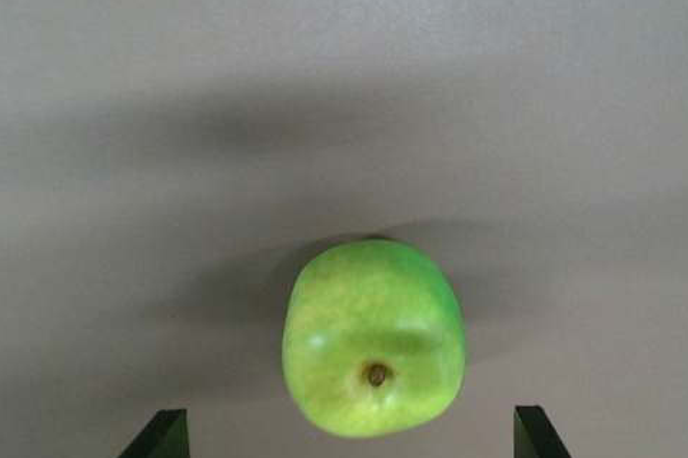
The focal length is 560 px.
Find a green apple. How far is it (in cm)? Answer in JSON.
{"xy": [374, 332], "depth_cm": 21.6}
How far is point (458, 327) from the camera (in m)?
0.24
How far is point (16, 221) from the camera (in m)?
0.25
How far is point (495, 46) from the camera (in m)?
0.24
